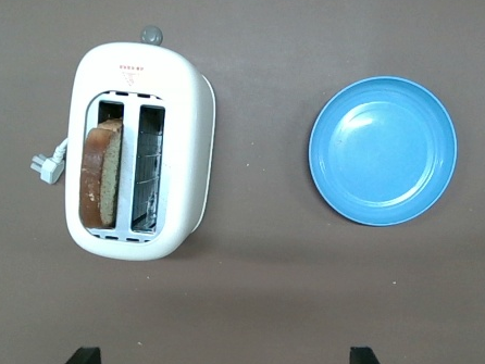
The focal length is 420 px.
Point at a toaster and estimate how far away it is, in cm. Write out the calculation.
Pixel: (142, 86)
Edges: (129, 258), (149, 43)
Size in the image = √((149 − 129)² + (258 − 43)²) = 216 px
True size ≈ 21.6 cm
Distance from the camera = focal length × true size / size in the image = 420 × 21.6 / 216 = 42.0 cm
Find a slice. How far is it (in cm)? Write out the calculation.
Pixel: (99, 164)
Edges: (95, 227), (103, 122)
Size in the image = √((103 − 95)² + (227 − 122)²) = 105 px
True size ≈ 10.1 cm
Distance from the camera = focal length × true size / size in the image = 420 × 10.1 / 105 = 40.4 cm
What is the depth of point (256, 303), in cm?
60.5
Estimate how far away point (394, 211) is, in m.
0.576
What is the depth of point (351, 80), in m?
0.570
